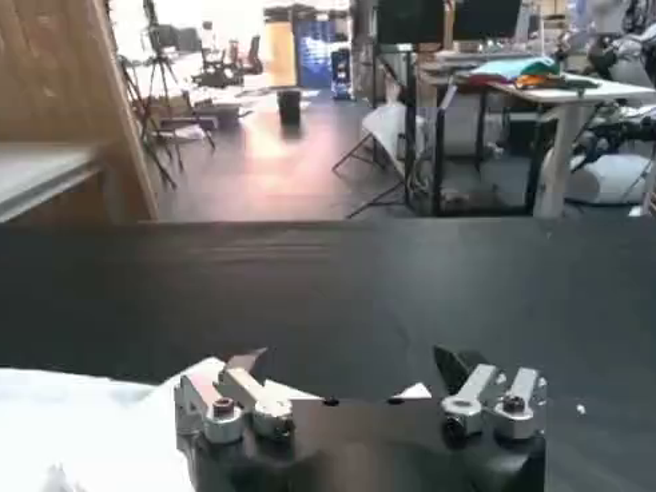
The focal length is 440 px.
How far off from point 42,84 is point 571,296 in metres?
1.41

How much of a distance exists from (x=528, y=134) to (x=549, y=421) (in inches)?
158.93

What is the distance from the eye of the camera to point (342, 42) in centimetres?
649.8

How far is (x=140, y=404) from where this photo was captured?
11.28 inches

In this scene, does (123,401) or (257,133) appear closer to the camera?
(123,401)

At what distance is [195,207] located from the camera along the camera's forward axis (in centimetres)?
306.6

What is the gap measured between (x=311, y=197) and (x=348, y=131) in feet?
6.36

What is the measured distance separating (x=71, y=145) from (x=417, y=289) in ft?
3.66

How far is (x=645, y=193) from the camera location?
132.6 centimetres

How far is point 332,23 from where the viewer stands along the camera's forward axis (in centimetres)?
637.9

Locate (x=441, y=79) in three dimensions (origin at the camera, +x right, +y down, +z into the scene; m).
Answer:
(0.559, -0.817, 2.138)

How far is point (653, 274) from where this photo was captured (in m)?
0.43

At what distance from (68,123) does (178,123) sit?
4119 millimetres

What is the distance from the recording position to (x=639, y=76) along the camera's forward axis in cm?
226.5

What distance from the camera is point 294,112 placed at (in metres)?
5.37

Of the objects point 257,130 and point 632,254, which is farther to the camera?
point 257,130

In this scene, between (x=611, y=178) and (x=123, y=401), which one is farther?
(x=611, y=178)

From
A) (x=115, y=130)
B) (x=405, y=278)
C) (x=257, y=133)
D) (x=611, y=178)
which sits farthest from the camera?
(x=257, y=133)

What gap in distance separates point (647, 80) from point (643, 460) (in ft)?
8.87

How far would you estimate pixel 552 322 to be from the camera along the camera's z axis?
377mm

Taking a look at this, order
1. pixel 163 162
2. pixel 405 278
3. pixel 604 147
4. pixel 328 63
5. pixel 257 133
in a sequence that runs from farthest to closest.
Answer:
pixel 328 63 > pixel 257 133 > pixel 163 162 > pixel 604 147 > pixel 405 278

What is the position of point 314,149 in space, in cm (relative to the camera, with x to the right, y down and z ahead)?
(-12.8, -93.0, 421.0)

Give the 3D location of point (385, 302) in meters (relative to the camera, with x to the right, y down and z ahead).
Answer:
(0.056, 0.055, 0.422)
